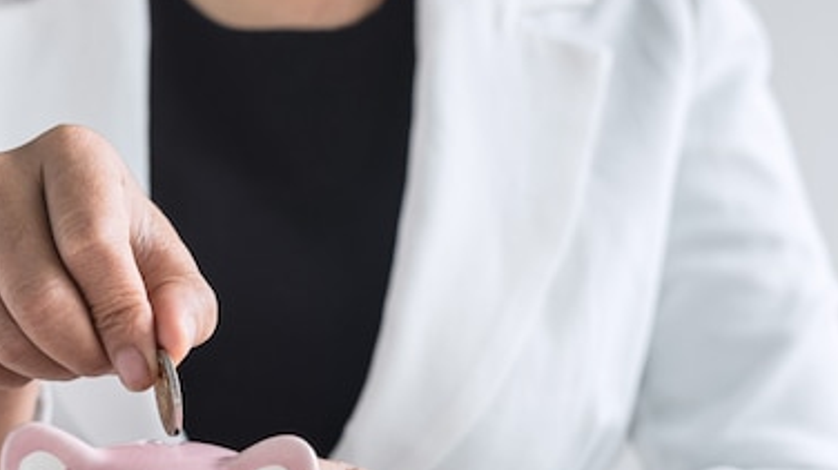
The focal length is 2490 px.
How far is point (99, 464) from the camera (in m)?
0.641
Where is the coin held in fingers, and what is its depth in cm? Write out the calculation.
Position in the image: (168, 395)
Edges: (163, 350), (174, 435)
Size in pixels = sqrt((174 - 163)**2 + (435 - 350)**2) = 86 px
True size ~ 2.2 cm
Depth = focal length * true size / size in pixels = 2490 * 2.2 / 86 = 63.7 cm
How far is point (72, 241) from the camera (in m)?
0.633
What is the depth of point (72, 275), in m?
0.638
